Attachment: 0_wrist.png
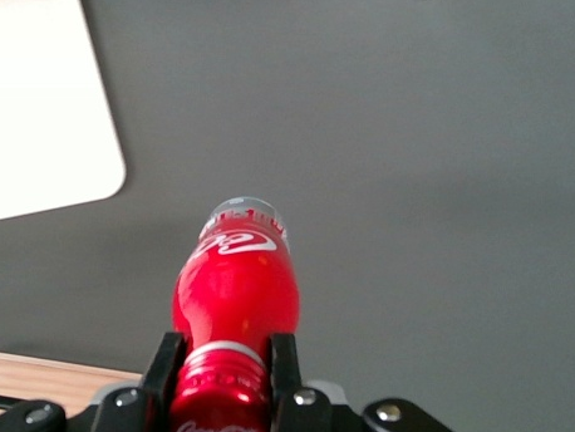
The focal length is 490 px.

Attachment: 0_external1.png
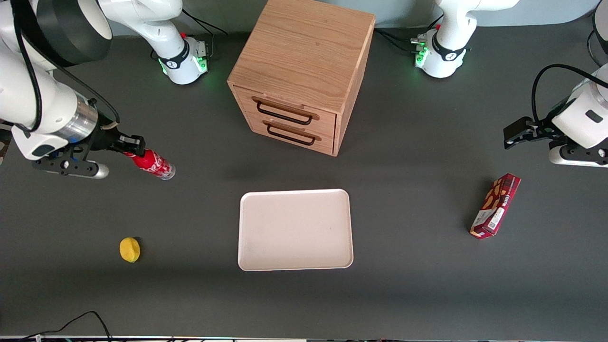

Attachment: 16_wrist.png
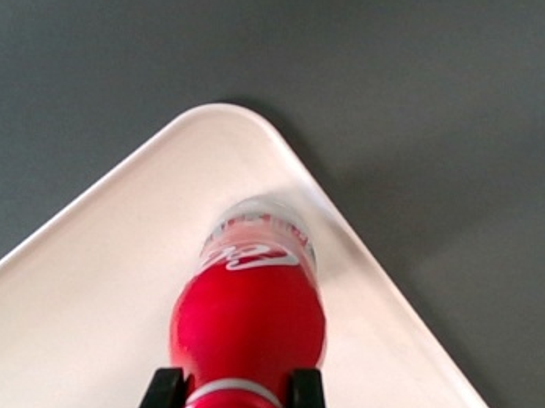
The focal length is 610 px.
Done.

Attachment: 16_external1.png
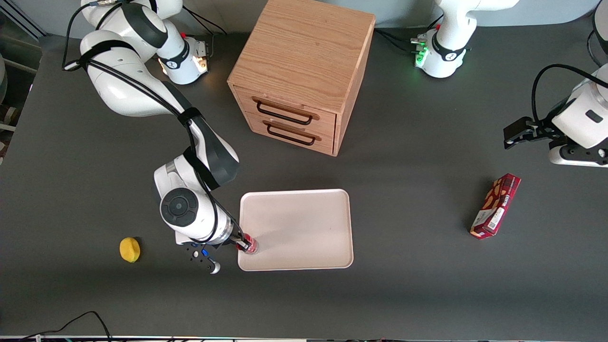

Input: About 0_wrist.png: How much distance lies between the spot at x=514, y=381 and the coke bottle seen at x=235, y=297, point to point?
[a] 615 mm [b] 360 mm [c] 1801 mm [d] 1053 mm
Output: a
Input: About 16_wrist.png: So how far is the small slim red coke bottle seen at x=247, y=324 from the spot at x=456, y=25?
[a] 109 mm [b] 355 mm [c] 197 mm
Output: c
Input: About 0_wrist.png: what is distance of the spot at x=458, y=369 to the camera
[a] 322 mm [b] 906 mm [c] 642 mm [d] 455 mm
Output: c
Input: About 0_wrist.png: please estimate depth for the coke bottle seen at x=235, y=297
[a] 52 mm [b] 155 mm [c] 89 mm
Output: b
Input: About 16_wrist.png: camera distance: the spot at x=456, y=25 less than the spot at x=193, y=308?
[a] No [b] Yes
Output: a
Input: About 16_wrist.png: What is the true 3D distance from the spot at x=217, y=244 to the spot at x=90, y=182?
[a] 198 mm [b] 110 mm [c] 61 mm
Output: b
